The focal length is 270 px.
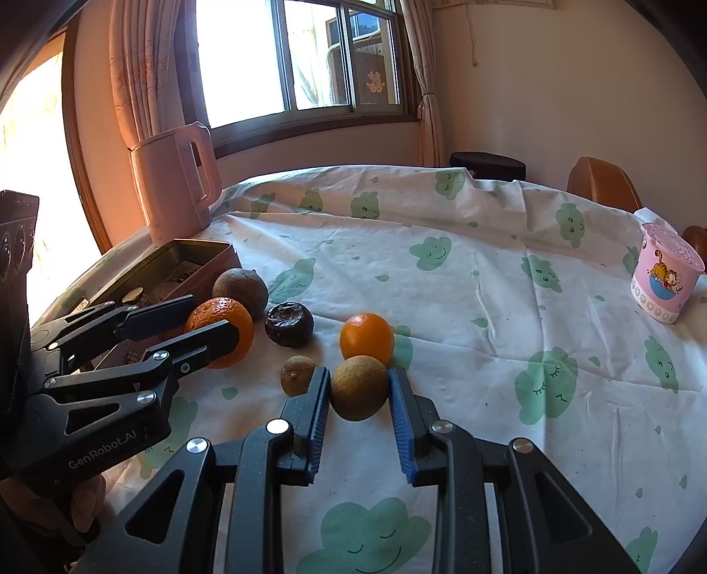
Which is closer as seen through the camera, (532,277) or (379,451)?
(379,451)

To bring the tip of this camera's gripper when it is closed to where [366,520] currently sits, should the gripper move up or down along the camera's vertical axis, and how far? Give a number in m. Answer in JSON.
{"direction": "down", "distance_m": 0.069}

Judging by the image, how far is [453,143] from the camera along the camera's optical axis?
2089 millimetres

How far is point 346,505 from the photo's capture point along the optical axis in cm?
10.9

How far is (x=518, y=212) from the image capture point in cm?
28.4

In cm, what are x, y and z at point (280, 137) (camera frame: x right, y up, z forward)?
(-39.8, 87.1, 118.4)

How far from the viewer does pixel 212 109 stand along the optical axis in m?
0.922

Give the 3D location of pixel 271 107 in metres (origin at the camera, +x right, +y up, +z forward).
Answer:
(-0.469, 1.084, 1.152)

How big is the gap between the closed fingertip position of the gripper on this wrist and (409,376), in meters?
0.053

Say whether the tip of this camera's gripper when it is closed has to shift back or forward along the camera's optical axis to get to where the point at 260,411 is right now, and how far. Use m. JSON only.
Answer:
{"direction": "forward", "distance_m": 0.027}

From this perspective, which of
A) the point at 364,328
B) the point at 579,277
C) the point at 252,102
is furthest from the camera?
the point at 252,102

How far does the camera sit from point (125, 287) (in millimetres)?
251

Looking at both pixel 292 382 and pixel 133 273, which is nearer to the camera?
pixel 292 382

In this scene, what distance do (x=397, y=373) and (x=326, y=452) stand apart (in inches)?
2.64

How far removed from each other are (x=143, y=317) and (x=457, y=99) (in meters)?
2.677

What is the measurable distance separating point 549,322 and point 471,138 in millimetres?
2480

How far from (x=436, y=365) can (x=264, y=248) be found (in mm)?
260

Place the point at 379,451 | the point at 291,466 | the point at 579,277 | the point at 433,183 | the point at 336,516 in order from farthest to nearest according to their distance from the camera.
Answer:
the point at 433,183
the point at 579,277
the point at 379,451
the point at 336,516
the point at 291,466

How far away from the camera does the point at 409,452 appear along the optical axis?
0.223ft

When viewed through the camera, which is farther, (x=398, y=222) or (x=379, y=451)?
(x=398, y=222)

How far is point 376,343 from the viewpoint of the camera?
0.525ft

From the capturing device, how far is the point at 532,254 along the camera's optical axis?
26.5 cm

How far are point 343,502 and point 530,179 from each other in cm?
256.2

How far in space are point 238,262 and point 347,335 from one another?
0.515 feet

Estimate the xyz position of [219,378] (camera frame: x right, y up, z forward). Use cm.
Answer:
(-10.2, -5.6, 17.9)

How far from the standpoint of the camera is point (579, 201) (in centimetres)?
26.1

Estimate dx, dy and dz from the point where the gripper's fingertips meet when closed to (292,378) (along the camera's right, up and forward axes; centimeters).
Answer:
(-3.9, -0.7, 2.2)
